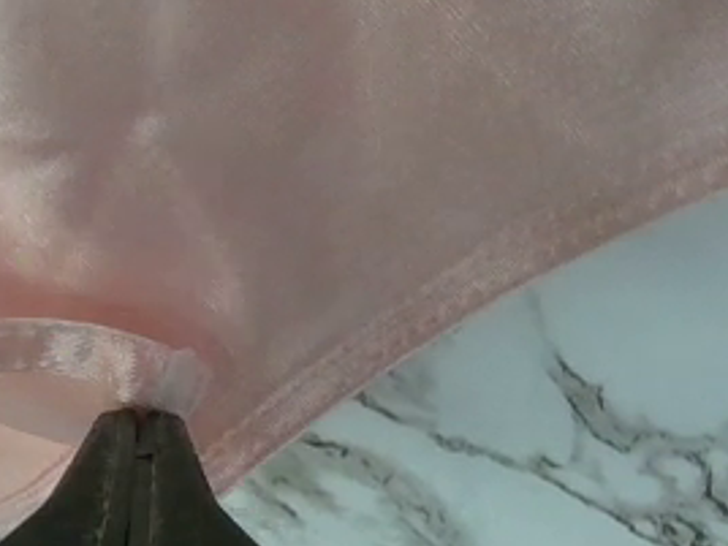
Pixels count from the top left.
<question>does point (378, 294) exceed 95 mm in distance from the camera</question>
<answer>Yes.</answer>
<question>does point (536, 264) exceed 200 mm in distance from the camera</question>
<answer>No.</answer>
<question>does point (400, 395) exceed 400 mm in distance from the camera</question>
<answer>No.</answer>
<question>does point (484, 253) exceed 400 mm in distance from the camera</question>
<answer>No.</answer>
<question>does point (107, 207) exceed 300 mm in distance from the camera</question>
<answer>No.</answer>
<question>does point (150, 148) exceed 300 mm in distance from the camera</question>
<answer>No.</answer>
